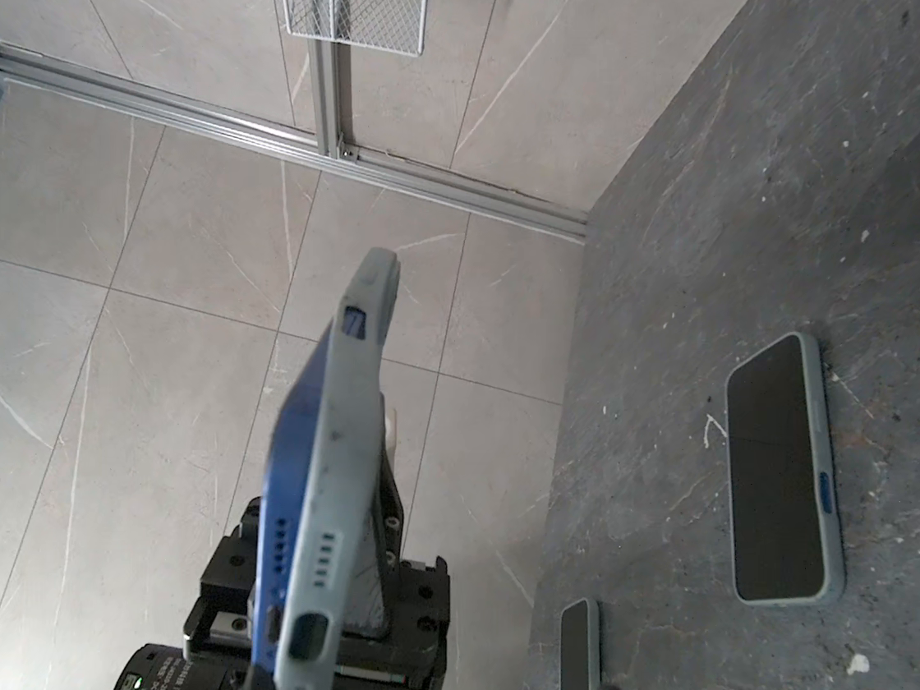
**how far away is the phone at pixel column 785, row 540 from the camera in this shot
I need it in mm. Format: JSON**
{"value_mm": 312}

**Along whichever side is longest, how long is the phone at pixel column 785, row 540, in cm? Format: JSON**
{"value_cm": 14.8}

